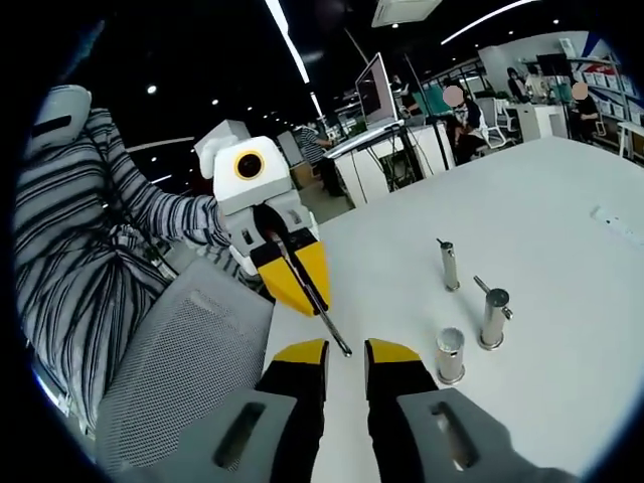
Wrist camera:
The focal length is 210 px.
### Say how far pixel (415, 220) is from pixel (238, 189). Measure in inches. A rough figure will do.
About 13 in, straight-line.

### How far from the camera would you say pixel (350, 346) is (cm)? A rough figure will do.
Approximately 22 cm.

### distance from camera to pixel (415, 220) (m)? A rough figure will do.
I'd estimate 0.39 m.

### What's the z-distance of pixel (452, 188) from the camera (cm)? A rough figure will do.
Roughly 44 cm.

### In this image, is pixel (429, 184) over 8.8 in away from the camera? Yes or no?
yes

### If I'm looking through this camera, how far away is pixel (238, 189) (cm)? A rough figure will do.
Estimated at 17 cm.

